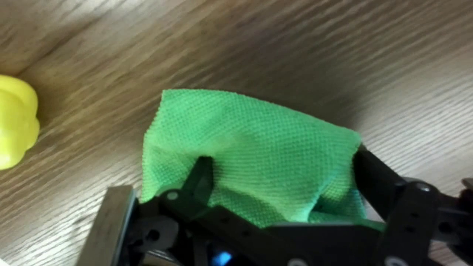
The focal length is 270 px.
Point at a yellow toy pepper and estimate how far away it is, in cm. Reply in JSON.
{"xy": [16, 122], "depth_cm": 13.1}
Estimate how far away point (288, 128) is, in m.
0.138
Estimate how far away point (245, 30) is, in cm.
13.4
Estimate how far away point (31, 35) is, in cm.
13.4
